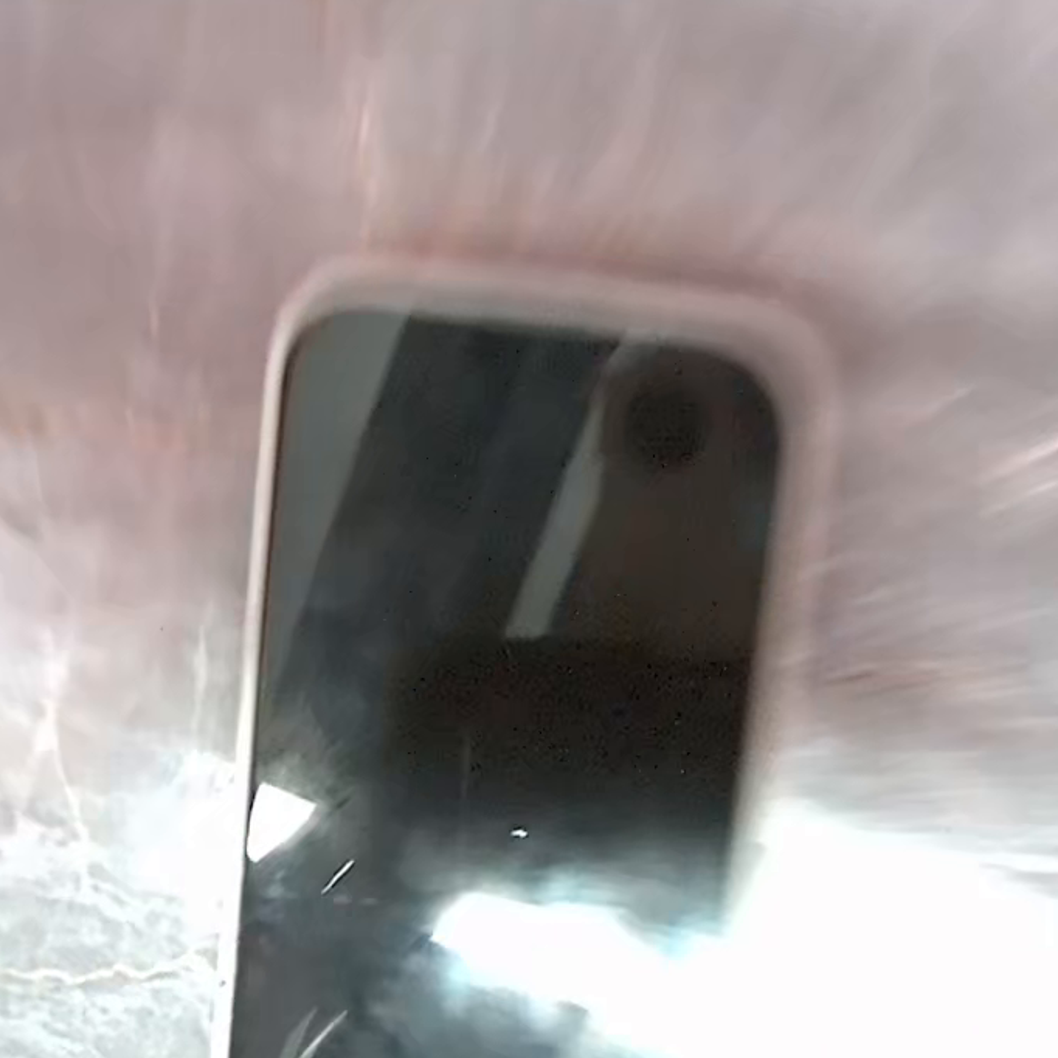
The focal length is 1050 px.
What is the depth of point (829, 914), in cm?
15.2
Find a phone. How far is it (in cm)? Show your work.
Pixel: (525, 483)
Opposite edges: (245, 814), (741, 861)
Size in pixels = √((741 - 245)² + (861 - 814)²) = 498 px
Actual size ≈ 7.4 cm
Depth = focal length · actual size / size in pixels = 1050 · 7.4 / 498 = 15.6 cm
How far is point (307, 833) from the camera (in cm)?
15.8
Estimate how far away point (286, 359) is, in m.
0.15
